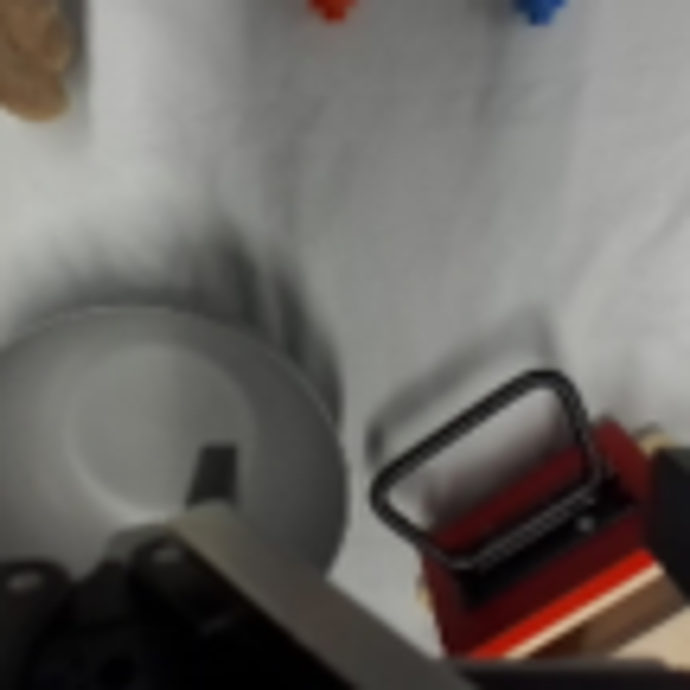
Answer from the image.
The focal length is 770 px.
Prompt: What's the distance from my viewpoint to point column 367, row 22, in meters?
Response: 0.319 m

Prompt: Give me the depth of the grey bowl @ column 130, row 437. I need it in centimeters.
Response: 37.4 cm

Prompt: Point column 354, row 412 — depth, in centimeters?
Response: 38.2 cm

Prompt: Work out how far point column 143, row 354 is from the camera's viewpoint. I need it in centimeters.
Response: 35.9 cm

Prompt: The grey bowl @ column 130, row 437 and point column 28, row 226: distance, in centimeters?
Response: 11.1 cm

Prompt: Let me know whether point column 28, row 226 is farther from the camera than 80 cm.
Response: No

